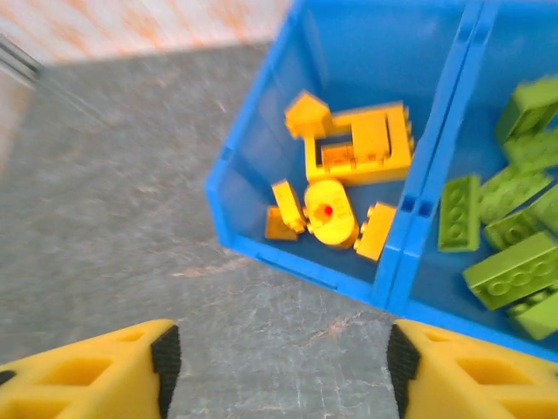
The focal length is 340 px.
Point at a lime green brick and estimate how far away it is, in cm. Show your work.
Pixel: (524, 268)
Opposite edges: (504, 249), (527, 295)
Apparent span = √((527 − 504)² + (295 − 249)²) = 51 px
Physical span ≈ 3.8 cm
Distance = focal length × physical span / apparent span = 340 × 3.8 / 51 = 25.3 cm
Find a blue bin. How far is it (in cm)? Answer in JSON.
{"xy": [357, 52], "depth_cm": 33.4}
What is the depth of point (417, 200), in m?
0.215
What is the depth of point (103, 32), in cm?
50.7
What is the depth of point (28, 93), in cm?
57.0
